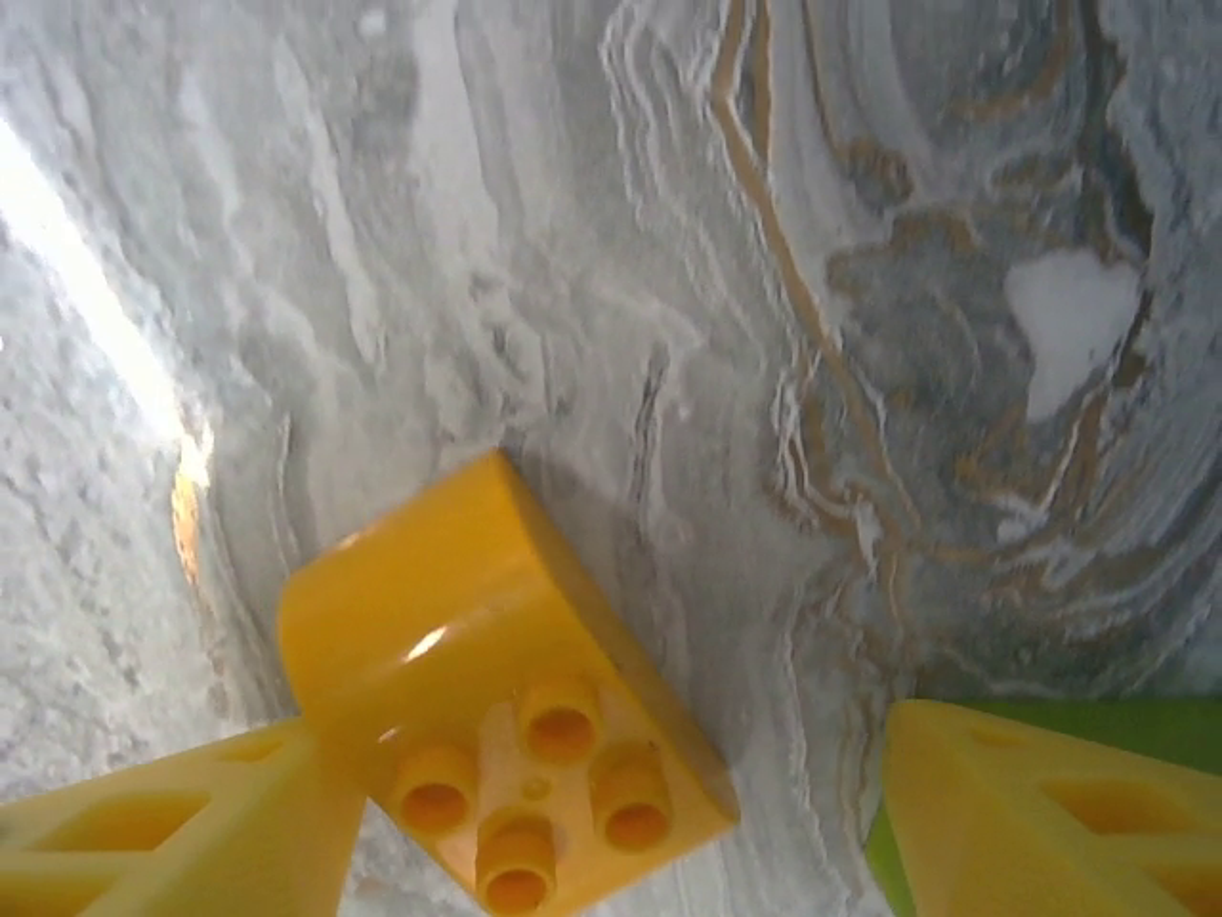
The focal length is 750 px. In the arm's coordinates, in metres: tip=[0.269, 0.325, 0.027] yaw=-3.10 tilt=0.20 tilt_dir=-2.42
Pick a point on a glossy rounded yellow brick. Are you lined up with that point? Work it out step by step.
Glossy rounded yellow brick: at (459, 631)
Where the gripper would land: (622, 741)
Gap right in the picture ≈ -0.018 m
Gap up in the picture ≈ 0.022 m
Picture right, in the arm's axes = (cos(yaw), sin(yaw)) = (cos(-3.10), sin(-3.10)) = (-0.999, -0.042)
Picture up, in the arm's axes = (-sin(yaw), cos(yaw)) = (0.042, -0.999)
Move = gap right × picture right + gap up × picture up = -0.018 × (-0.999, -0.042) + 0.022 × (0.042, -0.999) = (0.019, -0.021) m
New position = tip + move = (0.269, 0.325) + (0.019, -0.021) = (0.288, 0.304) m
Length of the move = √(0.019² + (-0.021)²) = 0.028 m
Lined up (within 0.02 m)? 0.028 ≥ 0.02, so no
